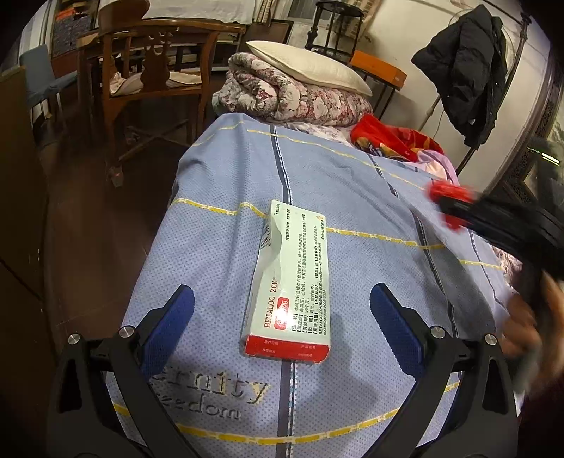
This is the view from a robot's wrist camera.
- If you cut the photo in half but wanted to keep the part of the red cloth at (388, 137), which half would you keep, left or right?
Options: right | left
- right
- Is the left half of the image free of the part of the red cloth at (388, 137)?
Options: no | yes
- yes
